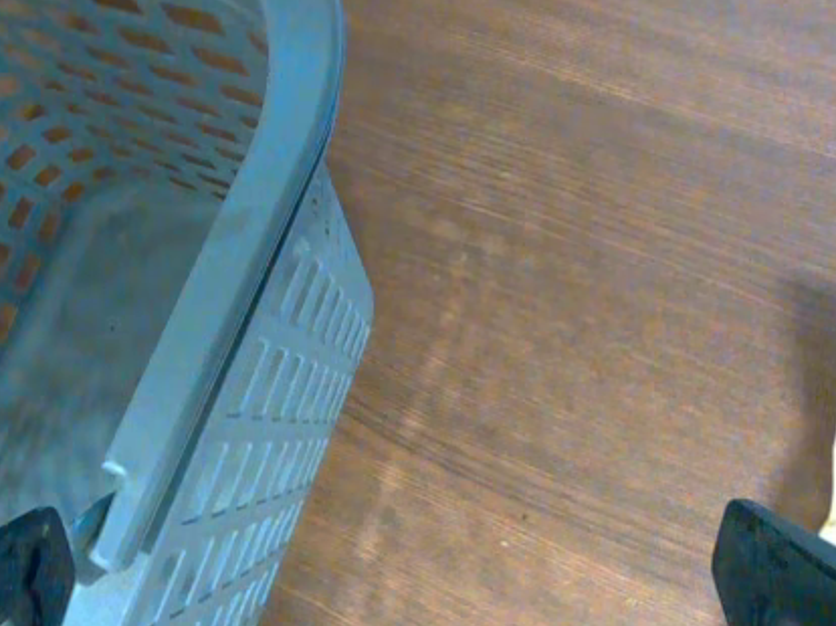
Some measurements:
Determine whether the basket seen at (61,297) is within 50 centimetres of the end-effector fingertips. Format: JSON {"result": true}
